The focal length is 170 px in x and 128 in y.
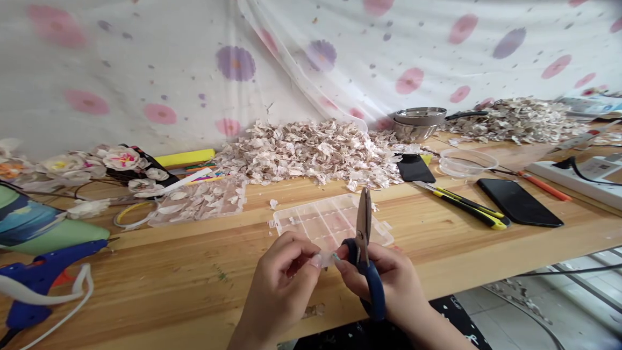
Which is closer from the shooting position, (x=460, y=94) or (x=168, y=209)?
(x=168, y=209)

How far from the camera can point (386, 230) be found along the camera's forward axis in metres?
0.304

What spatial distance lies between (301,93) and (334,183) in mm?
380

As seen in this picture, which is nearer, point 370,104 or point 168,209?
point 168,209

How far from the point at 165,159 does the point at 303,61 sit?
583 millimetres

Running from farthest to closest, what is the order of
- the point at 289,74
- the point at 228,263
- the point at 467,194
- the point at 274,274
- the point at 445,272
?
1. the point at 289,74
2. the point at 467,194
3. the point at 228,263
4. the point at 445,272
5. the point at 274,274

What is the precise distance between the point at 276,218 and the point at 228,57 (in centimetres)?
51.9

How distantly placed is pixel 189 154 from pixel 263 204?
38.6 cm

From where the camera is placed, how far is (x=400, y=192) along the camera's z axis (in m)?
0.403

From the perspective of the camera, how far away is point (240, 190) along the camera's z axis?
426 millimetres

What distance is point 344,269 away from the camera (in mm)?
169

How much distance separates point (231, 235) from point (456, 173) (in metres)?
0.586

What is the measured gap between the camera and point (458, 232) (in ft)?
1.010

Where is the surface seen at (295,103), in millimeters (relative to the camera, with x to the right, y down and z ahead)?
(-51, -306, 538)

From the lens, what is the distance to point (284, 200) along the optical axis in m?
0.400

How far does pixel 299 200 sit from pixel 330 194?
0.076 metres

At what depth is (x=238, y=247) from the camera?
1.018 feet

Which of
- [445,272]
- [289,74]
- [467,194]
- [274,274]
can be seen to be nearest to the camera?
[274,274]

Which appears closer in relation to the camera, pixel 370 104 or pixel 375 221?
pixel 375 221

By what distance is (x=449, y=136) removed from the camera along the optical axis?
2.194ft

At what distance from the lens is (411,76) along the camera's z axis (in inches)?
21.26

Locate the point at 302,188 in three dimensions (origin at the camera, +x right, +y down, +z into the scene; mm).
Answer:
(-21, 46, 435)

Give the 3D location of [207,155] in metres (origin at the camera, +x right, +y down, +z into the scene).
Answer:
(-0.340, -0.084, 0.556)
